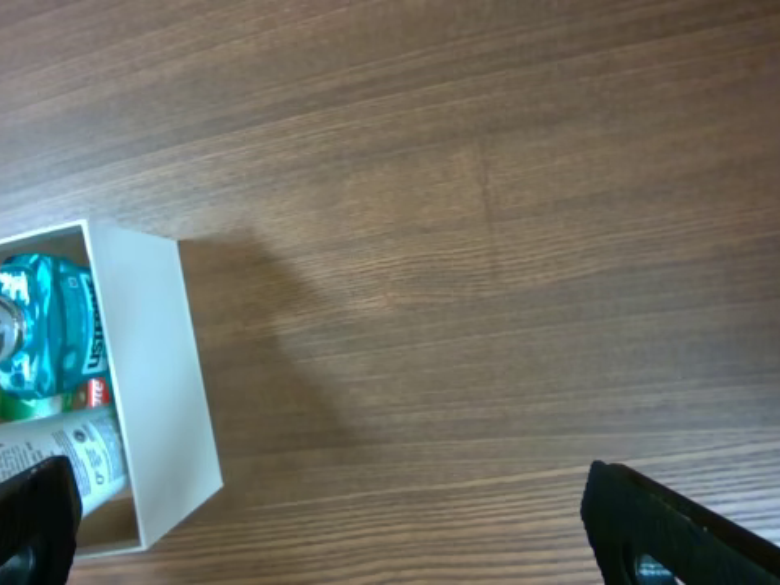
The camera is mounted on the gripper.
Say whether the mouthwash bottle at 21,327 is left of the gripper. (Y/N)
Y

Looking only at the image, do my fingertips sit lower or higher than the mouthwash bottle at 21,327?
lower

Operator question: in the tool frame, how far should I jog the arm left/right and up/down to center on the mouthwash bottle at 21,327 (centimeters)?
15.6 to the left and 5.0 down

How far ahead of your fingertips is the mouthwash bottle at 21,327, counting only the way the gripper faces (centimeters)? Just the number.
14.9

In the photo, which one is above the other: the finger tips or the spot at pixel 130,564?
the finger tips

